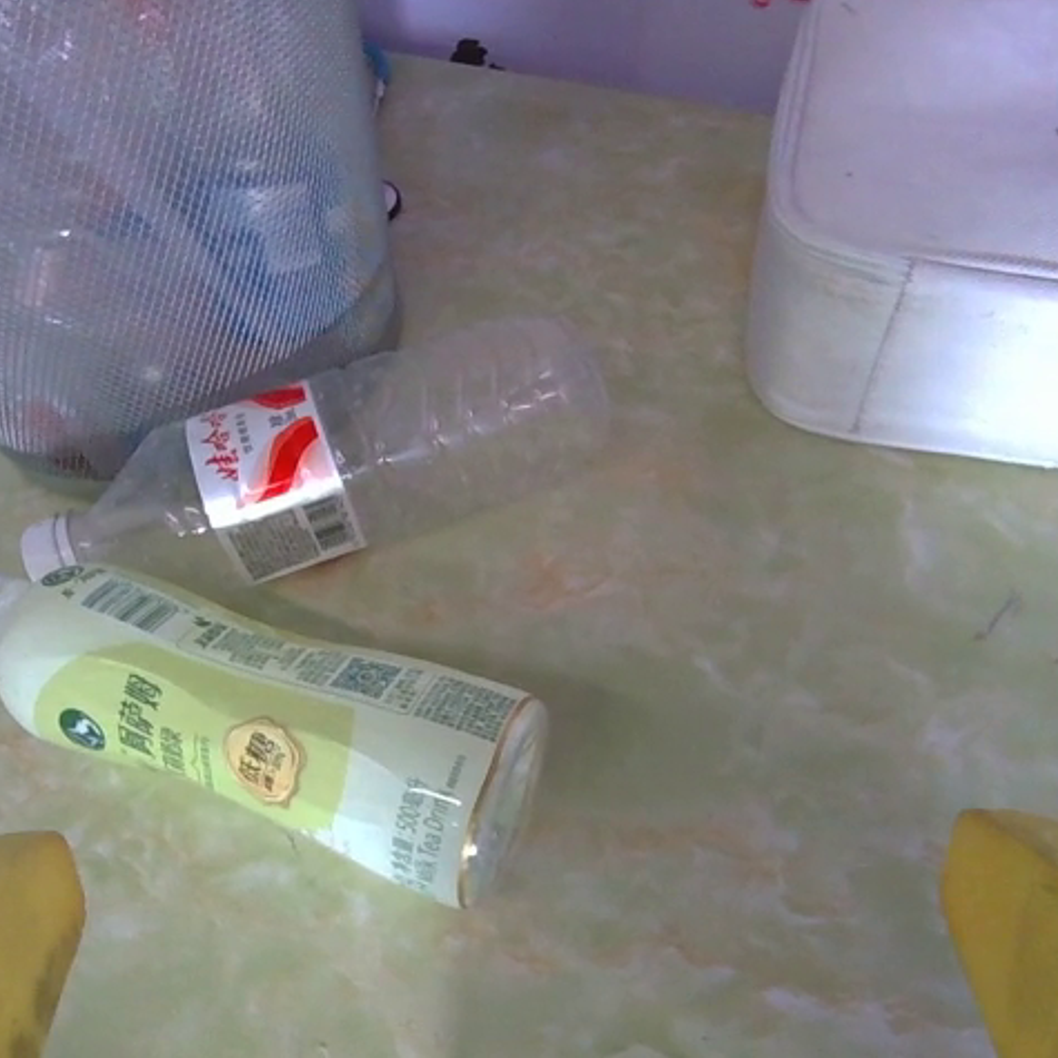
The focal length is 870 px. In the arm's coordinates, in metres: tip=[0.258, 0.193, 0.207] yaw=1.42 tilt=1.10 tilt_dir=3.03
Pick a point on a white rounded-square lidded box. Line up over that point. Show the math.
White rounded-square lidded box: at (998, 237)
Spot straight below the gripper: below the image
Gap right in the image ≈ 0.169 m
Gap up in the image ≈ 0.236 m
Image right, in the arm's axes = (cos(yaw), sin(yaw)) = (cos(1.42), sin(1.42)) = (0.150, 0.989)
Image up, in the arm's axes = (-sin(yaw), cos(yaw)) = (-0.989, 0.150)
Move = gap right × image right + gap up × image up = 0.169 × (0.150, 0.989) + 0.236 × (-0.989, 0.150) = (-0.208, 0.203) m
Goal = tip + move = (0.258, 0.193) + (-0.208, 0.203) = (0.050, 0.396) m
Length of the move = √((-0.208)² + 0.203²) = 0.291 m
Lined up already (within 0.02 m)? 0.291 ≥ 0.02, so no
